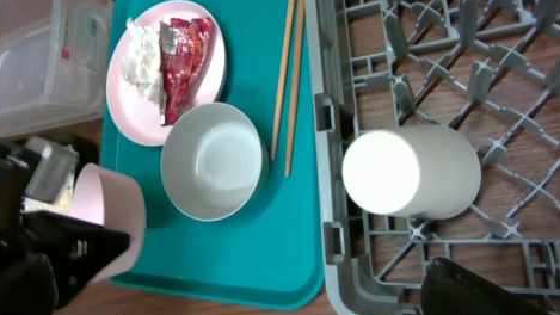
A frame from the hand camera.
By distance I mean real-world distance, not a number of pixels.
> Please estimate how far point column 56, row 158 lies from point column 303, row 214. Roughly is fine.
Around 23 cm.
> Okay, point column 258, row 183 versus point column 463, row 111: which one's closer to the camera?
Point column 463, row 111.
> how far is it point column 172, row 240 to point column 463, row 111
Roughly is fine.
Around 33 cm.
